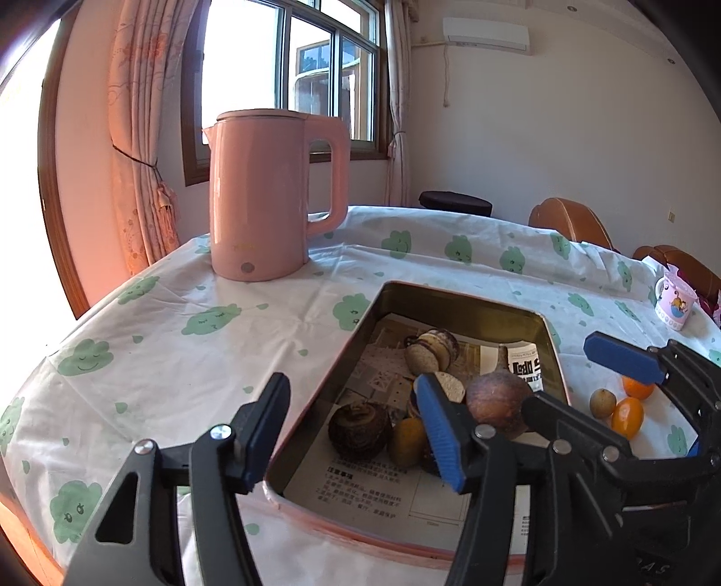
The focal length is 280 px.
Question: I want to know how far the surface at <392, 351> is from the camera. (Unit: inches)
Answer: around 9.0 in

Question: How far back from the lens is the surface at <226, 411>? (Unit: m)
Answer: around 0.169 m

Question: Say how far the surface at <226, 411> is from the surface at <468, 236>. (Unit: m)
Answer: around 0.395 m

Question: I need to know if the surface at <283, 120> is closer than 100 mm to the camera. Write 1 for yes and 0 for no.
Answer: 0

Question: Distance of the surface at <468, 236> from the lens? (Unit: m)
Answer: around 0.393 m

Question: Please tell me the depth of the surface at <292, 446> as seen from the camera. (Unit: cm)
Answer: around 12.0 cm

